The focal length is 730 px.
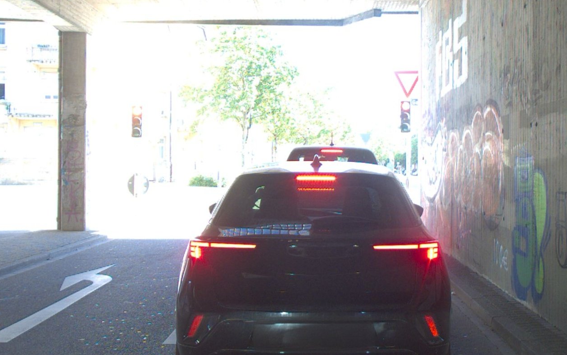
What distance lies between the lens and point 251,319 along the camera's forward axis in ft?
14.4

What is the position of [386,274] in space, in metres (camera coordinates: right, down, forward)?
(0.63, 0.56, 4.40)

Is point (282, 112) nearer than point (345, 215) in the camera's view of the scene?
No

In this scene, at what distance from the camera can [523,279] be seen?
7.77 meters

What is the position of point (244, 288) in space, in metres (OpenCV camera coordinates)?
(-0.23, 0.62, 4.36)

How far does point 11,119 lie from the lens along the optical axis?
157ft

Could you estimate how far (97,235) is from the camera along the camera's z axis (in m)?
15.0

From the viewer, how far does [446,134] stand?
12535 millimetres

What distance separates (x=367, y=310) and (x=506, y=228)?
4.83m

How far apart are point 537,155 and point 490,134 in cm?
207

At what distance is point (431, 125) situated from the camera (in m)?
14.2

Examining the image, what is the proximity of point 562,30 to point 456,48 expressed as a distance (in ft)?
16.7

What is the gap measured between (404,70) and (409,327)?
51.7ft

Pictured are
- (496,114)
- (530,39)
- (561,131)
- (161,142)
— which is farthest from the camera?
(161,142)

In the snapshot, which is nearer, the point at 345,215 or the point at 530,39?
the point at 345,215

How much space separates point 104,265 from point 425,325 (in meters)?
7.68

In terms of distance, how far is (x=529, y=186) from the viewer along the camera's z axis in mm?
7501

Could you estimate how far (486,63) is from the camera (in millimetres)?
9452

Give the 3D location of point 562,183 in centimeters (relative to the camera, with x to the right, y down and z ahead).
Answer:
(255, 5, 647)

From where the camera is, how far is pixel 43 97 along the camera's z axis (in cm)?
4864

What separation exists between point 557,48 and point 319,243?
369 cm

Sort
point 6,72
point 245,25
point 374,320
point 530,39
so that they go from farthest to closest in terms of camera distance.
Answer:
point 6,72
point 245,25
point 530,39
point 374,320

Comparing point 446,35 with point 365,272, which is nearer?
point 365,272
